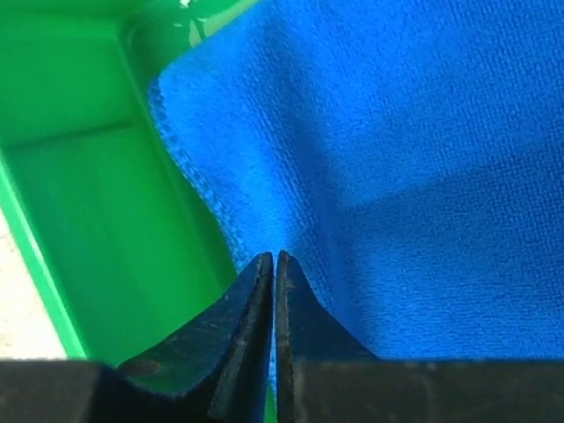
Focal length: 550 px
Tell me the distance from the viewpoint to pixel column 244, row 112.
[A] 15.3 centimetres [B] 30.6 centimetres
A

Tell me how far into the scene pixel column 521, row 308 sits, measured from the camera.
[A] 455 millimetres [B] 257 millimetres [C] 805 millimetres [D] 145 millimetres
D

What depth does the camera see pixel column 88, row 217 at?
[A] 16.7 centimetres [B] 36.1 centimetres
A

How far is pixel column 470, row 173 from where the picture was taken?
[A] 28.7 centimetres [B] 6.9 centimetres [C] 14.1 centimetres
C

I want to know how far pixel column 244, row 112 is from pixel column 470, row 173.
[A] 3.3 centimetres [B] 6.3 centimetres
B

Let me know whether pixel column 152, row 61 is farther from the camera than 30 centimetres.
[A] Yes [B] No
B

